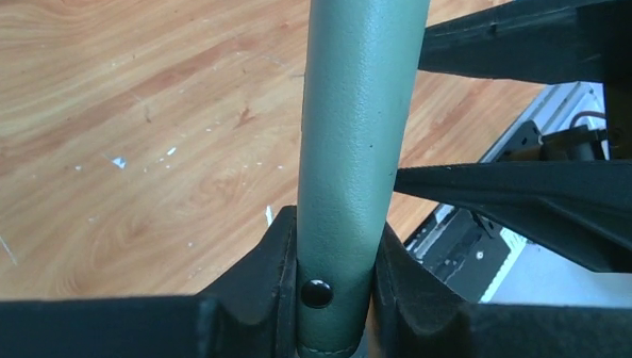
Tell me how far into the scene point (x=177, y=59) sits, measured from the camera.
Around 40.4 cm
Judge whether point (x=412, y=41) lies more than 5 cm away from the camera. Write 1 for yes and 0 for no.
1
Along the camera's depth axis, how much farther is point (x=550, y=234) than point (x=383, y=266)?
Around 3.5 cm
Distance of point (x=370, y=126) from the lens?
Around 8.8 cm
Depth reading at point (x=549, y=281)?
Around 62.1 cm
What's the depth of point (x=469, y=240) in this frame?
Around 54.6 cm
